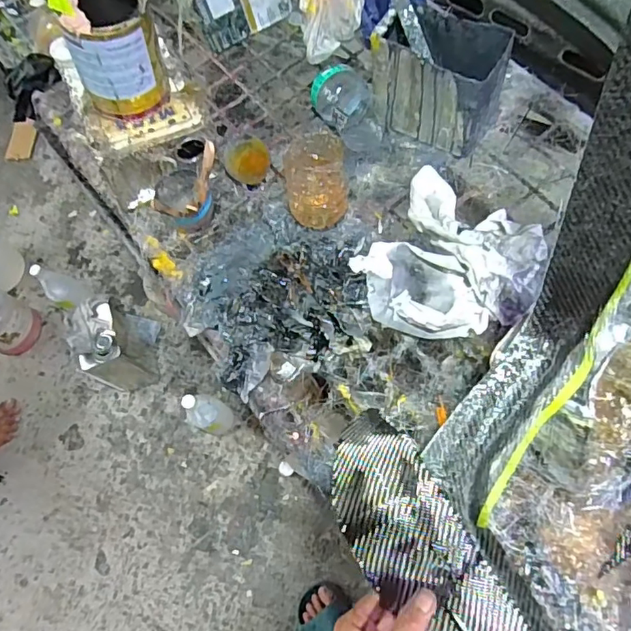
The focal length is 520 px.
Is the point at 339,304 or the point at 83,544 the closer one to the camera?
the point at 339,304

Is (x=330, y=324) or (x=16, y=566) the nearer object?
(x=330, y=324)

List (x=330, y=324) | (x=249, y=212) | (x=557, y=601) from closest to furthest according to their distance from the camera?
1. (x=557, y=601)
2. (x=330, y=324)
3. (x=249, y=212)

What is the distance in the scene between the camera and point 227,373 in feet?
2.08

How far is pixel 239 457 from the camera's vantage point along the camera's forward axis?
136.8 centimetres

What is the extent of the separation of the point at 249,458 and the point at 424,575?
100.0 centimetres

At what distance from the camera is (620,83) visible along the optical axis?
31.3 centimetres

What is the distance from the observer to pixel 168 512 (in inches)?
52.73

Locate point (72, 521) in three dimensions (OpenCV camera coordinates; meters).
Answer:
(-0.643, 0.546, 1.375)

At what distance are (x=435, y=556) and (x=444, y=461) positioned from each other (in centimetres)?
7.4

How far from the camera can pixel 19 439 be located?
4.785ft

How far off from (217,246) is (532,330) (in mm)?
448

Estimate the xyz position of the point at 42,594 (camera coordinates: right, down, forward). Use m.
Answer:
(-0.694, 0.708, 1.317)

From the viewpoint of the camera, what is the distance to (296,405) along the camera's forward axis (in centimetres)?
63.2

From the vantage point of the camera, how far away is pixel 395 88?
705 millimetres

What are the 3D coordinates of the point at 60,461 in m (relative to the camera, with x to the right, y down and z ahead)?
(-0.699, 0.402, 1.426)

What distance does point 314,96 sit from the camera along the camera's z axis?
0.76 meters

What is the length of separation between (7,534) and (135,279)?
0.77 meters

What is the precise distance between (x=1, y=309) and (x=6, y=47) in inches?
28.77

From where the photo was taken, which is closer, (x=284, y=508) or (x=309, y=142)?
(x=309, y=142)

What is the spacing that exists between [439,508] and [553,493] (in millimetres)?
208

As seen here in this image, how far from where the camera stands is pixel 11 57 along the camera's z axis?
0.92 meters

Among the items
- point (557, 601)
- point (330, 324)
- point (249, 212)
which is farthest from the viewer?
point (249, 212)
